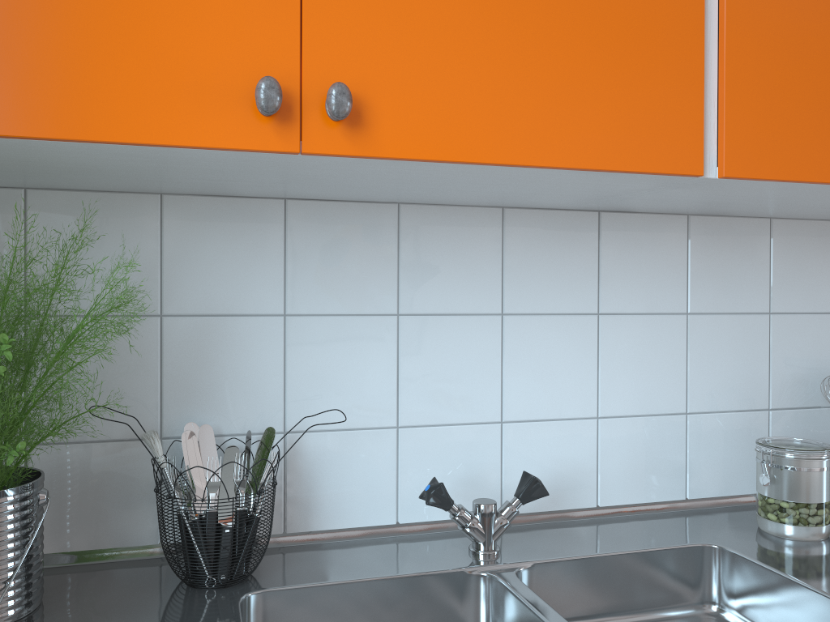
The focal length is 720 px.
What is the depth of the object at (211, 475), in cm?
105.5
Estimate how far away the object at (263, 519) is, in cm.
102.9
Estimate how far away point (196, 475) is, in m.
1.038
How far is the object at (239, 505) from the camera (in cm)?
102.7
